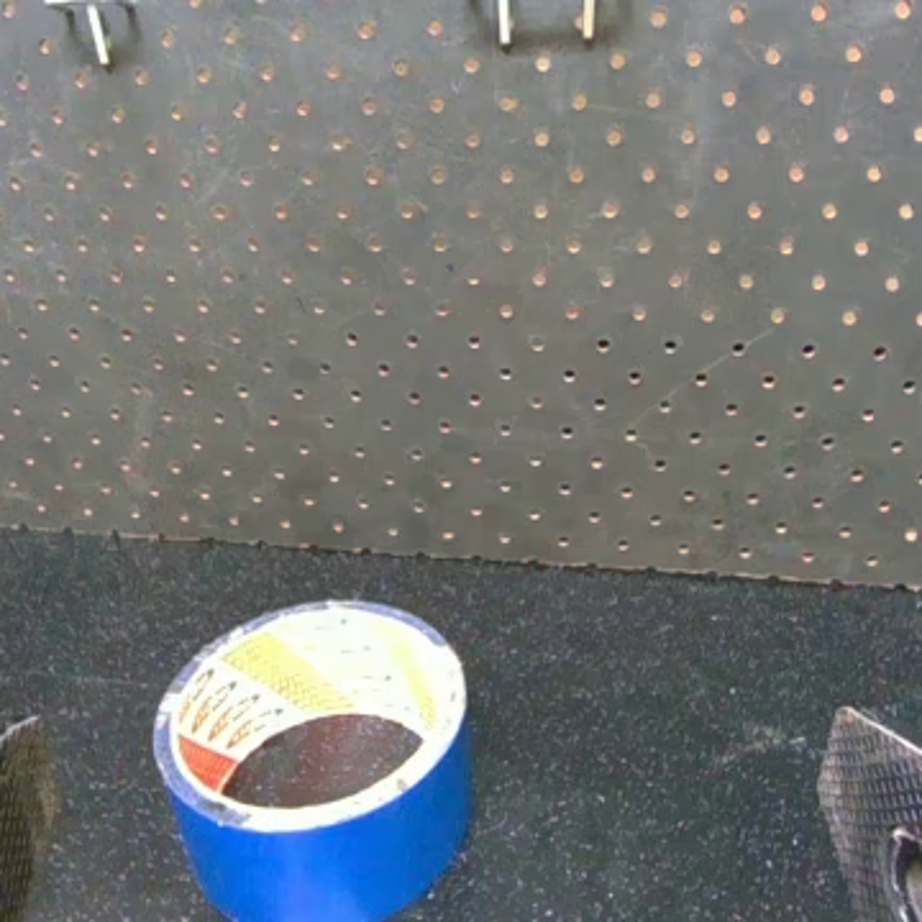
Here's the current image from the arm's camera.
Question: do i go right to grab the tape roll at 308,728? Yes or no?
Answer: No.

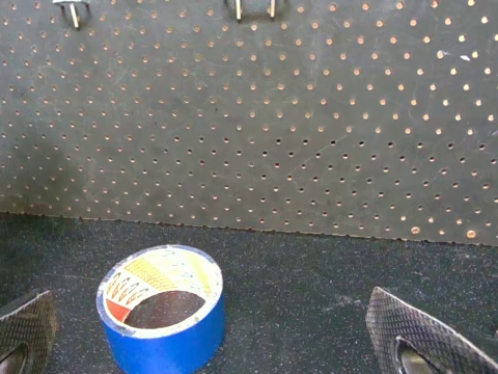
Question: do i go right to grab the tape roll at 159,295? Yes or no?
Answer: No.

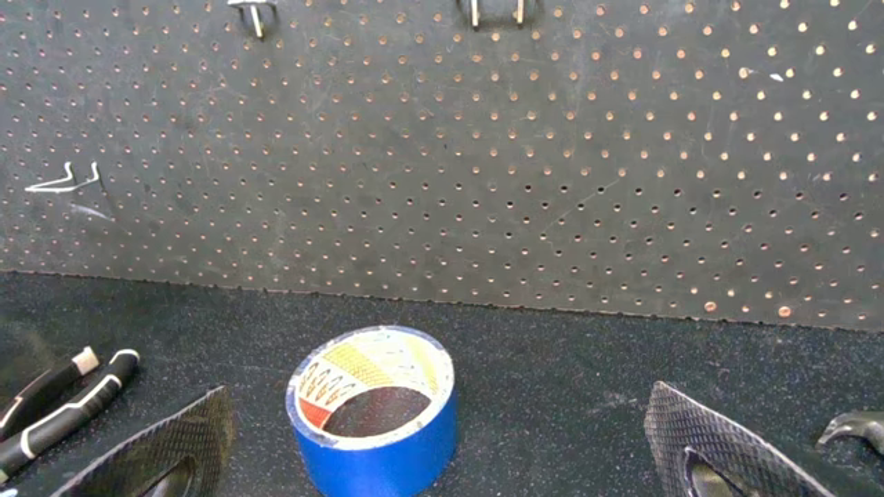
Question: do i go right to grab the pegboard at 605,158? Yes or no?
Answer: Yes.

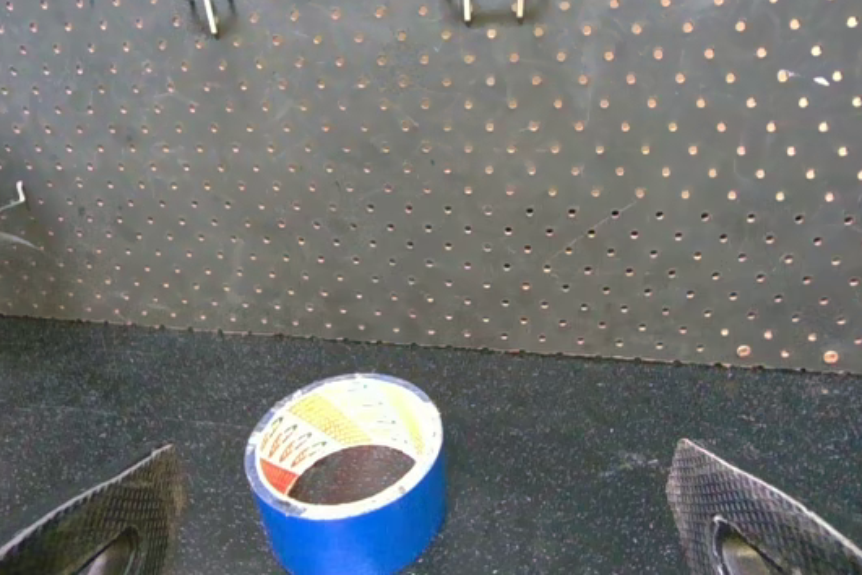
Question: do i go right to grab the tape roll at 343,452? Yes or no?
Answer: No.

